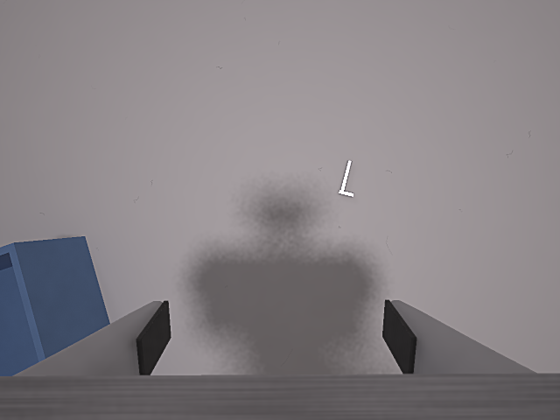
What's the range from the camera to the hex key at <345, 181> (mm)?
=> Looks like 300 mm.
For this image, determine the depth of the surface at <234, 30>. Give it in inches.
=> It's about 12.6 in away.
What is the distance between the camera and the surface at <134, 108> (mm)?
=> I'd estimate 330 mm.
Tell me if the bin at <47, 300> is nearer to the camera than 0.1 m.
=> No
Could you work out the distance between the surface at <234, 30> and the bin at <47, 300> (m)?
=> About 0.307 m, straight-line.
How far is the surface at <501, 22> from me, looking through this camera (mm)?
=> Approximately 291 mm.
